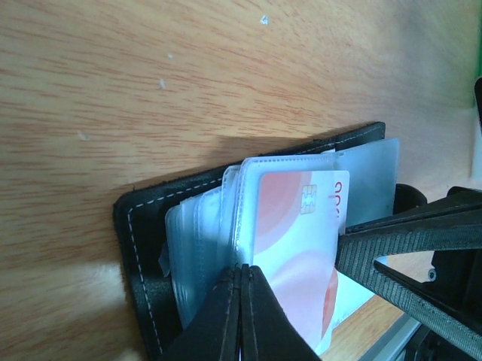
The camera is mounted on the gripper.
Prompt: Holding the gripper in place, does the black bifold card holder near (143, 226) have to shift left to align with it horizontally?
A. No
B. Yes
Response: A

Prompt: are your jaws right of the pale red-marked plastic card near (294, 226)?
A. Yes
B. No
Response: B

